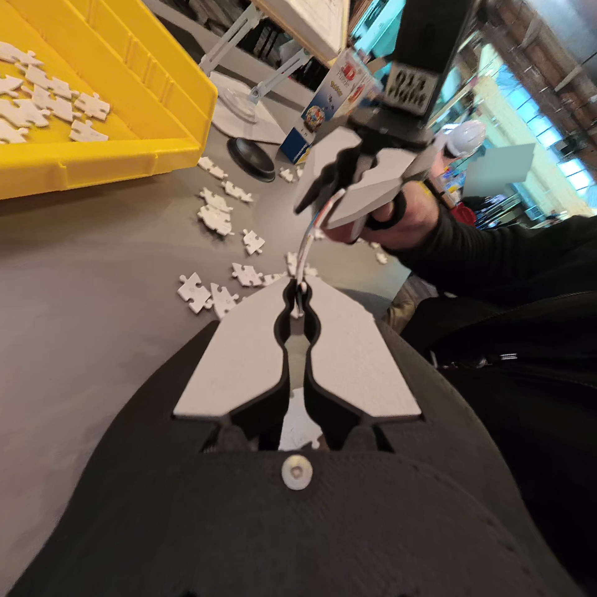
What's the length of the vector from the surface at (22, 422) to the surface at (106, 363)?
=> about 4.5 centimetres
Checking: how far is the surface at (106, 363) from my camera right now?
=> about 17.0 centimetres
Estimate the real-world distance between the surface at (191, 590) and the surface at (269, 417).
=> about 3.6 centimetres
